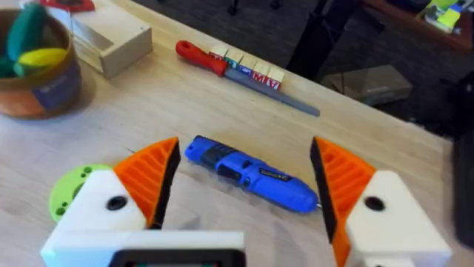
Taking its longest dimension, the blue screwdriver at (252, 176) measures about 20.2 cm.
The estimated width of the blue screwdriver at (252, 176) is 4.7 cm.
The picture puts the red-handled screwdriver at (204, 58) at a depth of 51.5 cm.
